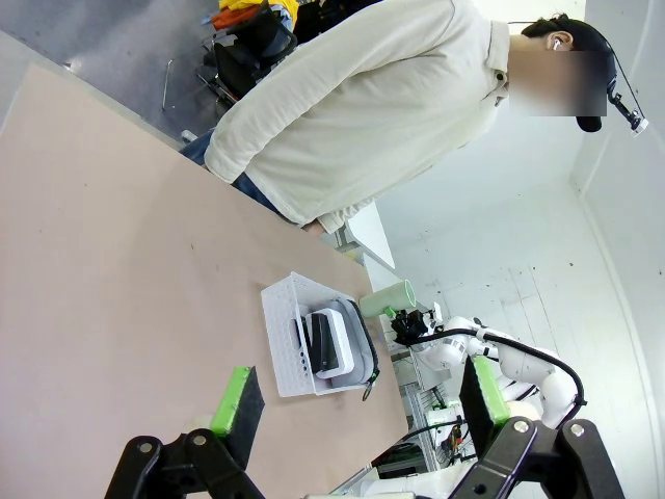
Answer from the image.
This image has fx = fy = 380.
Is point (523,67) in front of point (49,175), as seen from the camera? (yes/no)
no
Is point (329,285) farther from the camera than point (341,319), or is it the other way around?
point (329,285)
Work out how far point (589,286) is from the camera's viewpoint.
308.8 cm
